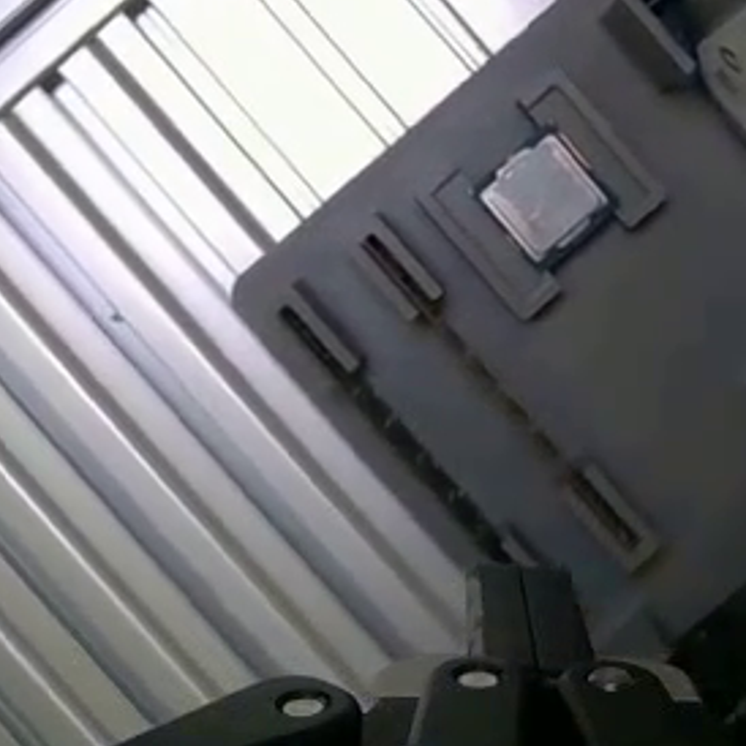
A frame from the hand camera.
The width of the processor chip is 0.034 metres.
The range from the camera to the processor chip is 0.358 metres.
